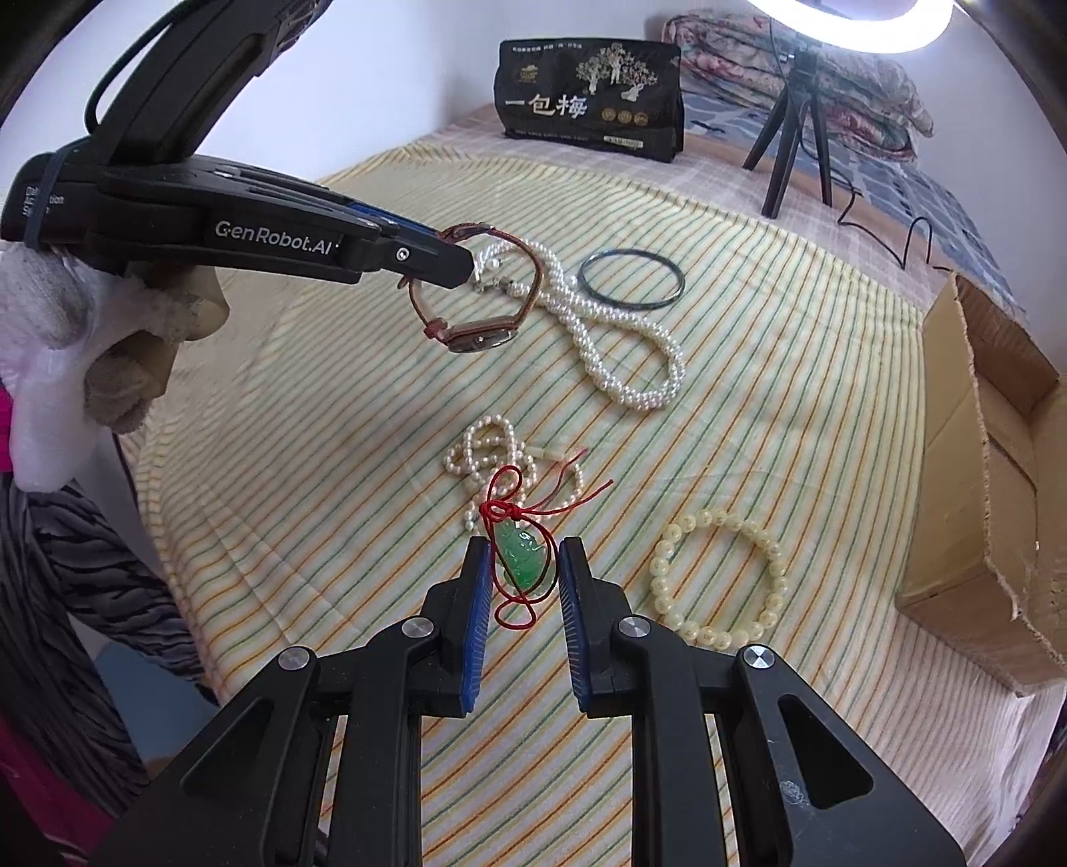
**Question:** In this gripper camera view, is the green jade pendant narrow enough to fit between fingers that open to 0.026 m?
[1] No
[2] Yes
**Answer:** 2

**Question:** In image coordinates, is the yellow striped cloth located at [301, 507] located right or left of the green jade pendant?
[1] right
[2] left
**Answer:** 2

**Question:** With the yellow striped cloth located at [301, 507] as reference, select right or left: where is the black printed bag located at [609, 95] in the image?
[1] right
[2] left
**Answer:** 1

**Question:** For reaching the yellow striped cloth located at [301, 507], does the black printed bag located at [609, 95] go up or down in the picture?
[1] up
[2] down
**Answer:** 2

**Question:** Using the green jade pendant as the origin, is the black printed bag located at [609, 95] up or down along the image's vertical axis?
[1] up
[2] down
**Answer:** 1

